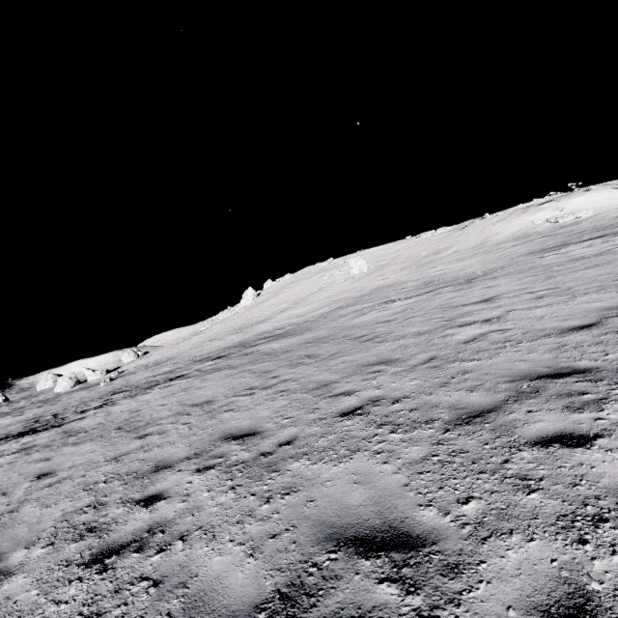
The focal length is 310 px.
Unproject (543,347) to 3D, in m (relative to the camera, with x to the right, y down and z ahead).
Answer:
(4.73, 0.77, 6.24)

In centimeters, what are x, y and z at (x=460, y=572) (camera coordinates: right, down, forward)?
(117, 205, 240)

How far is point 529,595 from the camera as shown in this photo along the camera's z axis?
2111mm

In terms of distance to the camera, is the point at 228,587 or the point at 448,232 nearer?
the point at 228,587

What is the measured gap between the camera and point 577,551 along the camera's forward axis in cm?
229

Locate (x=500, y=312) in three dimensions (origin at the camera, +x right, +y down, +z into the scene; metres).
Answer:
(6.09, 0.11, 9.81)

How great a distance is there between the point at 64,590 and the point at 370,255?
51335 millimetres

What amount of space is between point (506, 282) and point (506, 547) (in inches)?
568

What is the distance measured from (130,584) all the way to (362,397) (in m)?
4.55

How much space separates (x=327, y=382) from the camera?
821 centimetres

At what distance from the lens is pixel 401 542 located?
2820mm

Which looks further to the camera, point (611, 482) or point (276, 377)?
point (276, 377)

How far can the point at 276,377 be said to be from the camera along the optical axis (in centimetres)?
1049

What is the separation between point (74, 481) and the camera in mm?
6742

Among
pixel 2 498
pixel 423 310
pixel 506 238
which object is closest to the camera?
pixel 2 498

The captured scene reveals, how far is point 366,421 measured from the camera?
5.39 meters

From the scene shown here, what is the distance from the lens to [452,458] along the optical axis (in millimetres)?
3752

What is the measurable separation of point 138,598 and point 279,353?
38.0 feet

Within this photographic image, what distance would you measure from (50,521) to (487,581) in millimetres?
6612

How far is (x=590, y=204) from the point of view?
2898 centimetres

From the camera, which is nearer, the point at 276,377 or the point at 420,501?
the point at 420,501

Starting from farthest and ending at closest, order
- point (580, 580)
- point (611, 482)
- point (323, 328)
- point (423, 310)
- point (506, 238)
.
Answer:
point (506, 238), point (323, 328), point (423, 310), point (611, 482), point (580, 580)

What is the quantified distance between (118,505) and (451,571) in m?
5.16
